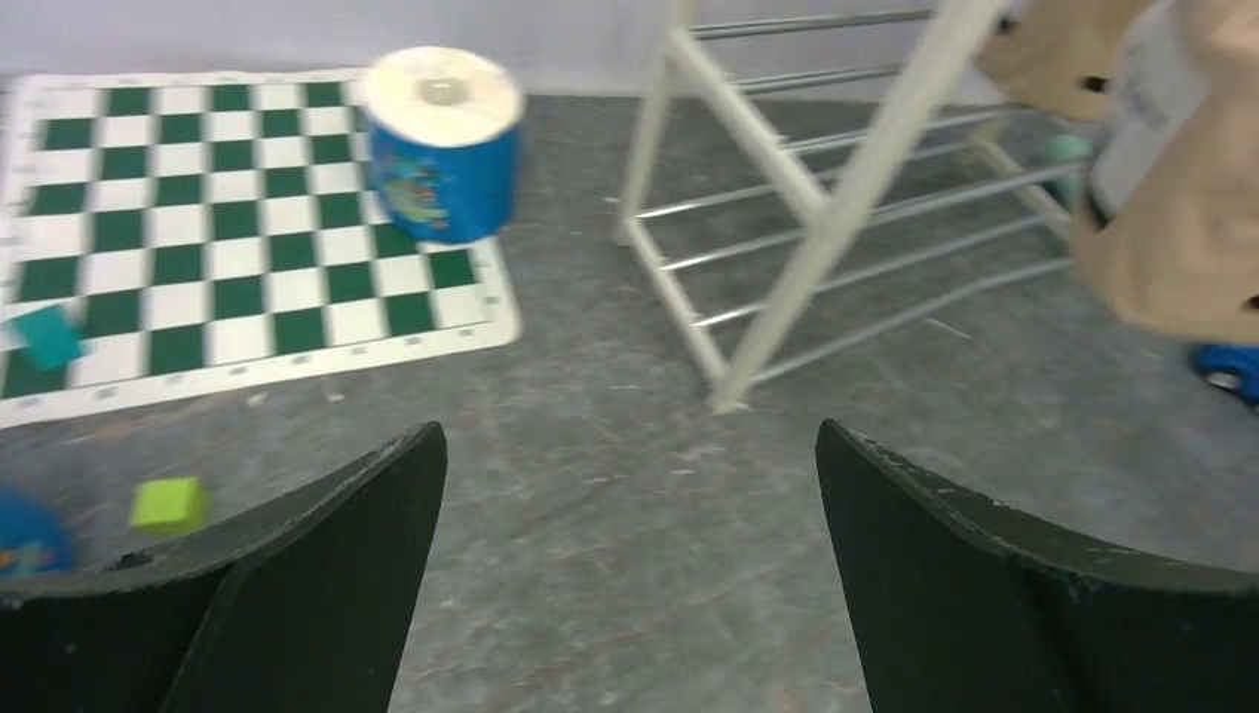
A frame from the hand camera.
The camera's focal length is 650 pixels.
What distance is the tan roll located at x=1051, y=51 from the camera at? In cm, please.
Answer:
The camera is 40.0 cm from the tan roll located at x=1051, y=51.
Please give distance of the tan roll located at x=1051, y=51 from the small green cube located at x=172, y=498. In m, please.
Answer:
approx 0.584 m
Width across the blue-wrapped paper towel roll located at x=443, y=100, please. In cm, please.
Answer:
Looks like 10.3 cm.
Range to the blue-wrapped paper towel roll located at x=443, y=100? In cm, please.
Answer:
The camera is 44.9 cm from the blue-wrapped paper towel roll located at x=443, y=100.
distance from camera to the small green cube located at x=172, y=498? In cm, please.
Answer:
About 34.9 cm from the camera.
